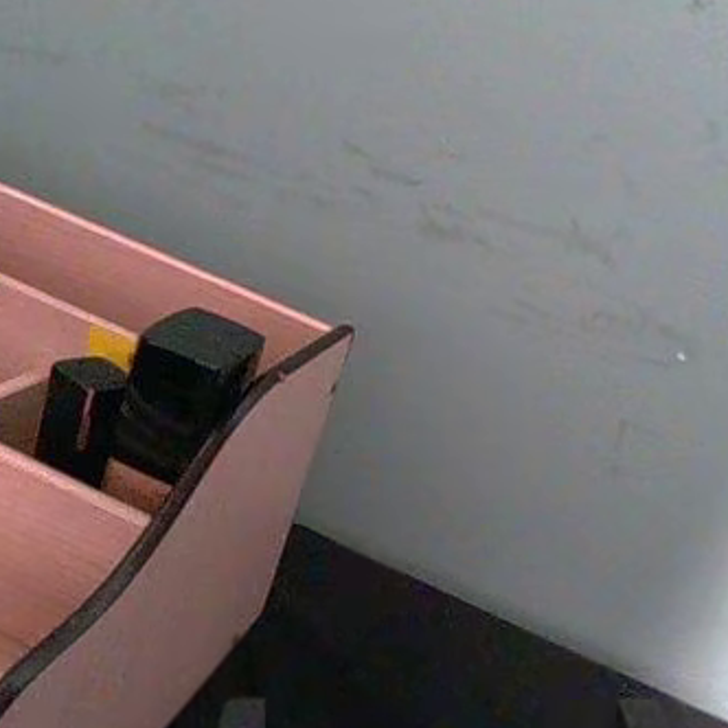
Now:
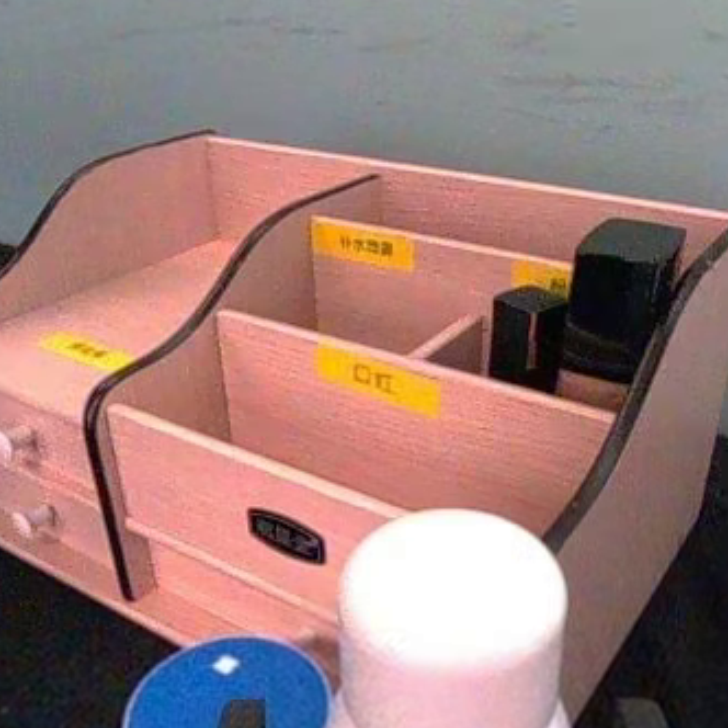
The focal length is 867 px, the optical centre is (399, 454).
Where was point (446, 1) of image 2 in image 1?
[97, 26]
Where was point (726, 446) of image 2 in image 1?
[302, 537]
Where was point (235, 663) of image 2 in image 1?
out of view
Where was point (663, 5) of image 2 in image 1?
[309, 104]
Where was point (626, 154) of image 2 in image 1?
[255, 235]
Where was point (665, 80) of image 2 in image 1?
[301, 174]
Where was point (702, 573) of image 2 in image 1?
[249, 674]
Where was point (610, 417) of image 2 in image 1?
[143, 521]
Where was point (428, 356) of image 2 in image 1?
out of view
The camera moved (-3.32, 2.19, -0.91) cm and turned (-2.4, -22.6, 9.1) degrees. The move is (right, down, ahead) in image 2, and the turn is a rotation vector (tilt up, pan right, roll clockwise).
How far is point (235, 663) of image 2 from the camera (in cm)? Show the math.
Match in image 1: out of view, so can't triangulate
Depth by eye ≈ 23.7 cm
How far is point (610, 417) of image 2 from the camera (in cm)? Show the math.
Match in image 1: (143, 521)
Lens distortion: small
Without the rotation = (143, 521) rotated by (2.4, 22.6, -9.1) degrees = (502, 494)
Shift in x = 502 − 610 = -108 px
Pixels from centre = 502 − 399 = 103 px
Depth = (focal length × move right − pixels from centre × move ahead) / shift = (867 × (-3.32) − 103 × (-0.91)) / (-108) = (-2878.44 − (-93.73)) / (-108) = -2784.71 / (-108) = 25.8 cm
